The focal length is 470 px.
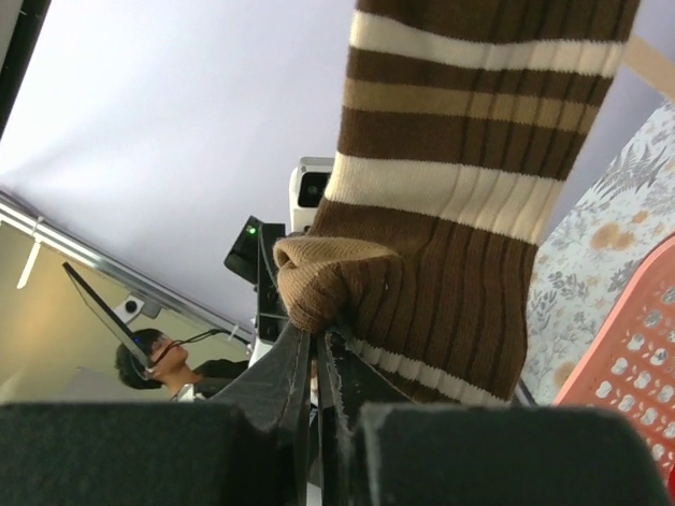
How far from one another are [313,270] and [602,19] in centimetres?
10.7

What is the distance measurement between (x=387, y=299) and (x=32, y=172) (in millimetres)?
942

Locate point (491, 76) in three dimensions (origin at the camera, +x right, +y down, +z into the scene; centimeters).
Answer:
(4.7, -5.4, 14.4)

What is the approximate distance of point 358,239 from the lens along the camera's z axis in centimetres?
15.3

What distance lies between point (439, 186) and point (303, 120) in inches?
26.66

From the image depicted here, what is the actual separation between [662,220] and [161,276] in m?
0.83

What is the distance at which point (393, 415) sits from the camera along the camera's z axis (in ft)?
0.11

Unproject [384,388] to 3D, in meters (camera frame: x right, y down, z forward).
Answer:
(0.008, 0.025, 0.085)

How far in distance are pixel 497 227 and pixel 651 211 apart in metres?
0.60

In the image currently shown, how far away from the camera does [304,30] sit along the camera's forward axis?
74.4 centimetres

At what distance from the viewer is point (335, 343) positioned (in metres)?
0.11

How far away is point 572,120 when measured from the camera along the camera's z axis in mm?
144

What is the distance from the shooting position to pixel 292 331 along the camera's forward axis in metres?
0.12

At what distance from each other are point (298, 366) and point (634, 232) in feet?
2.25

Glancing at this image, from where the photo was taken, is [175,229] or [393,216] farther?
[175,229]

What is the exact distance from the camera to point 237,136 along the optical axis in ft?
2.65

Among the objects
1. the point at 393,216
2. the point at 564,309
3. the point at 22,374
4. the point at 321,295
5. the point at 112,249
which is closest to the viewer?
the point at 321,295

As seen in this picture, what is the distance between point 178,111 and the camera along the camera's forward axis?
79.7cm

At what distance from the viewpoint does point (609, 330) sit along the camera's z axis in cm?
36.4

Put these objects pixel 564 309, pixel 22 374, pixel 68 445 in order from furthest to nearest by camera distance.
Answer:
pixel 22 374 → pixel 564 309 → pixel 68 445

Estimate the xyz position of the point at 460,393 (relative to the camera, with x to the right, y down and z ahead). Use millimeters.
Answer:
(38, 44, 145)

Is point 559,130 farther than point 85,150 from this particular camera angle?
No

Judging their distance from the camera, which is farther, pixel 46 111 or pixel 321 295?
pixel 46 111
